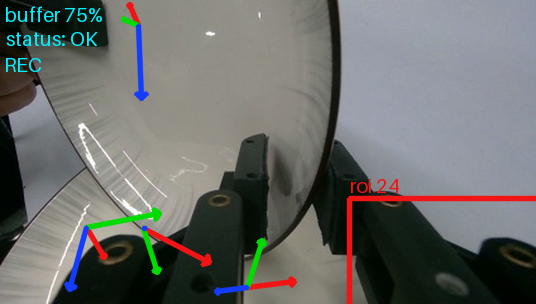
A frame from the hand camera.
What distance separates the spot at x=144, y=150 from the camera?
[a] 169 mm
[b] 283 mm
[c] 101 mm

a

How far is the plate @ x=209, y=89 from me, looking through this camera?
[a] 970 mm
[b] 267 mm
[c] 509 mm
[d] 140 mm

d

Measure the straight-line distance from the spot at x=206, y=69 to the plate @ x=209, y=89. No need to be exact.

10 mm

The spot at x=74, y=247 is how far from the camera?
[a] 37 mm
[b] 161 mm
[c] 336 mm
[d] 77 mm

b

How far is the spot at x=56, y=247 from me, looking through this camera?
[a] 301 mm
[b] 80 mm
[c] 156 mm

c

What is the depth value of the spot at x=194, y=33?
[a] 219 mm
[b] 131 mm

b

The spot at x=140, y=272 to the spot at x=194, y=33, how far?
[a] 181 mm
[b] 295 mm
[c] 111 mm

c

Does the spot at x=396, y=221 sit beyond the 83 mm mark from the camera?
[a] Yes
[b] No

b

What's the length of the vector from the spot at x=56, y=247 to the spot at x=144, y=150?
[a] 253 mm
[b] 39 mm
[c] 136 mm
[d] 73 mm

d

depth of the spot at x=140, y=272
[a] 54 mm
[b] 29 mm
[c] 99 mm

a

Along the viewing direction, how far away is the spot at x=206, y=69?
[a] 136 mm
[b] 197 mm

a

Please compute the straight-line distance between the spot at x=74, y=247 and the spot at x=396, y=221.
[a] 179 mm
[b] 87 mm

a

